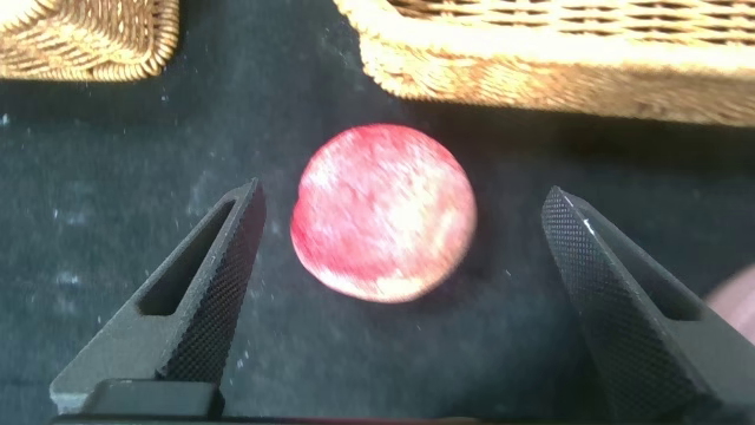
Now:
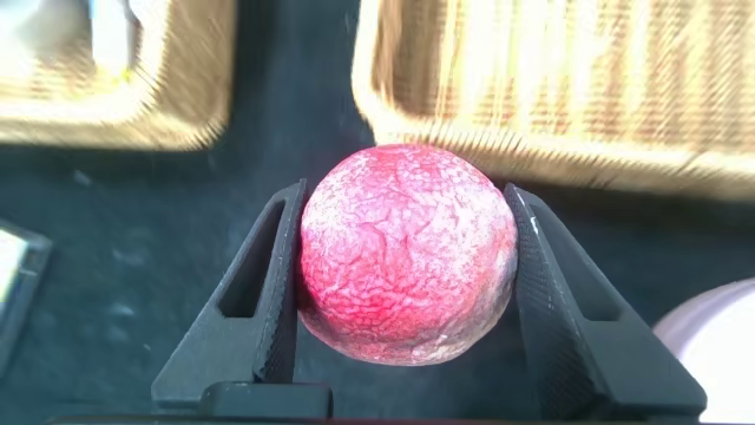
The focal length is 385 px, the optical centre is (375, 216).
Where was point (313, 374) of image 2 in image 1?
[295, 350]
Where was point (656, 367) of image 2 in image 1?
on the gripper
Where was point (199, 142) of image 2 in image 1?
[141, 68]
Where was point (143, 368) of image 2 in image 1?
hidden
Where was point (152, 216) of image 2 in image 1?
[94, 165]
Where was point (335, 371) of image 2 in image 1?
[321, 346]
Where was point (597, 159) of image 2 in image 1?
[676, 68]
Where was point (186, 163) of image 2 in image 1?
[131, 98]
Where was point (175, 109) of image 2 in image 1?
[96, 17]
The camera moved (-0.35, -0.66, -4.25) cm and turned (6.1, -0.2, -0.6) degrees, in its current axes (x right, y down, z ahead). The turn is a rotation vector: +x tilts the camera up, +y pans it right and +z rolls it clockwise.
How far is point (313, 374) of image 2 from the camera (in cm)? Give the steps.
In image 1: (295, 350)
Lens distortion: small
Corrected for the turn = (295, 350) rotated by (-6.1, 0.2, 0.6) degrees = (291, 397)
Disparity in y = 397 − 374 = 23 px
Pixels from centre = 397 − 216 = 181 px
Depth = (focal length × move down − pixels from centre × move ahead) ÷ disparity = (385 × (-0.66) − 181 × (-4.25)) ÷ 23 = (-254.1 − (-769.25)) ÷ 23 = 515.15 ÷ 23 = 22.4 cm
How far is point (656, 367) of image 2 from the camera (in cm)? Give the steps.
In image 1: it moves with the camera, so can't triangulate
Estimated depth ≈ 7.5 cm
